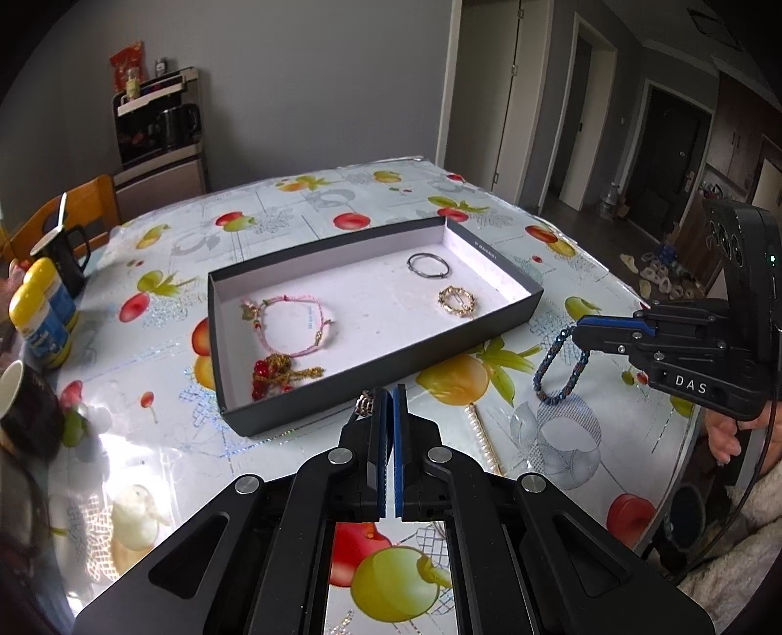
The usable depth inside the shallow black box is 0.04 metres.
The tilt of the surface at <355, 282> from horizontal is 1°.
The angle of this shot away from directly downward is 46°.
